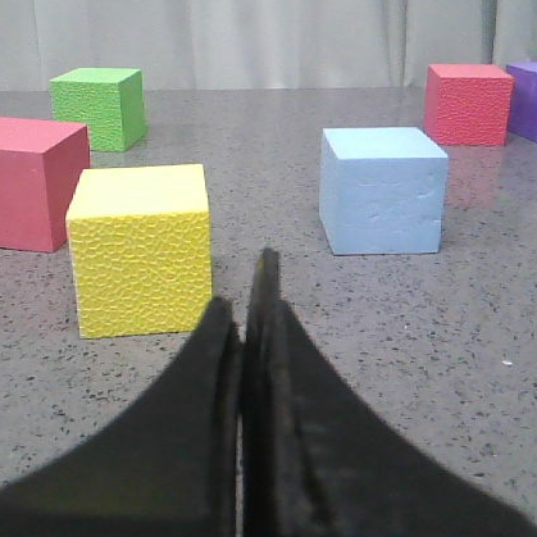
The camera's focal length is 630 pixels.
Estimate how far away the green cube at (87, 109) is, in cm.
55.4
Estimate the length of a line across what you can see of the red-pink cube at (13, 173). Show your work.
True size ≈ 8.2 cm
Edges: (7, 247), (19, 118)
Apparent size = √((19 - 7)² + (247 - 118)²) = 130 px
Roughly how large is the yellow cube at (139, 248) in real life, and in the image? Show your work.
True size ≈ 8.0 cm
Edges: (134, 168), (146, 332)
Apparent size = √((146 - 134)² + (332 - 168)²) = 164 px
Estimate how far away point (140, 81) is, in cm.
57.3
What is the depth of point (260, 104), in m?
0.706
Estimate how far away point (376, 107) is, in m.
0.691
